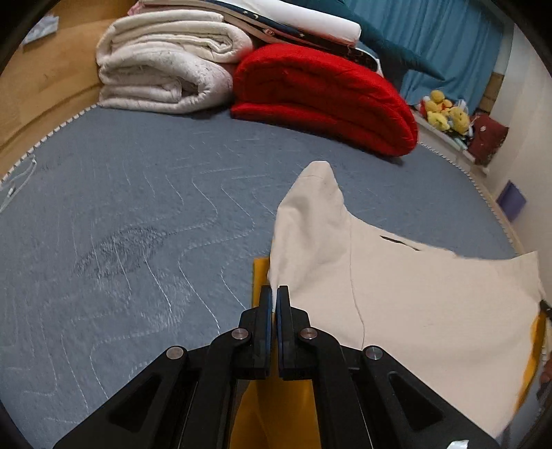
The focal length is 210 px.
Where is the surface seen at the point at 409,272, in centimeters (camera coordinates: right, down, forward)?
(19.4, 5.6, 25.9)

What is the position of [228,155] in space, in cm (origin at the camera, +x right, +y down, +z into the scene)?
(-8.9, -15.2, 38.8)

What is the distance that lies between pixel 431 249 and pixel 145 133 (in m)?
0.657

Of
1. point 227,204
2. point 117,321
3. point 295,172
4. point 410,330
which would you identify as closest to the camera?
point 117,321

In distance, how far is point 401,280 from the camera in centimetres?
24.6

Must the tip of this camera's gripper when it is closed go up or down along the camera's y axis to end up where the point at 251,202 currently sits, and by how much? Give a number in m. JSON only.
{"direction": "up", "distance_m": 0.081}

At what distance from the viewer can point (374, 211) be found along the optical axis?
1.210 ft

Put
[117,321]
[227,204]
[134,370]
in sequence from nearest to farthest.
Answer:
[134,370], [117,321], [227,204]

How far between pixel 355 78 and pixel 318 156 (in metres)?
0.233

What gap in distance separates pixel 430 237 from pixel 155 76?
2.712 feet

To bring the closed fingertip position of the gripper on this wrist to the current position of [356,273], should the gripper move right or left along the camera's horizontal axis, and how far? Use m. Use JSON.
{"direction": "right", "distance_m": 0.098}

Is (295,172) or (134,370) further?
(295,172)

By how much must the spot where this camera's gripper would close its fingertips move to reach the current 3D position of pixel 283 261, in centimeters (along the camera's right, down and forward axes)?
(0.6, -1.5, 2.1)

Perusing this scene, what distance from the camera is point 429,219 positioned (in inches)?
15.99

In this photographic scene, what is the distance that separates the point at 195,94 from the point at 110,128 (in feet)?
0.852

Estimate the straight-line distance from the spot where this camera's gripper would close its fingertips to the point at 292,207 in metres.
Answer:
0.075

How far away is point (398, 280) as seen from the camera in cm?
24.5

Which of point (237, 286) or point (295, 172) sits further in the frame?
point (295, 172)

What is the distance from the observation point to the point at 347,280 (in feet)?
0.744

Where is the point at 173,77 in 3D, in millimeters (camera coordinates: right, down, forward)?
(-283, -437, 423)

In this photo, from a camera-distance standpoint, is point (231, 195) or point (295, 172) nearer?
point (231, 195)

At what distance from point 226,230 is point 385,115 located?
1.656 feet

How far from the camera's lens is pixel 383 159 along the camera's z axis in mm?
570

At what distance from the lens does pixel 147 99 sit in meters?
0.471

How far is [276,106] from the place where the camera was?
49.9 centimetres

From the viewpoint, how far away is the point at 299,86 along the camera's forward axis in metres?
0.435

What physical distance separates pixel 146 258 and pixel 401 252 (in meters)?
0.349
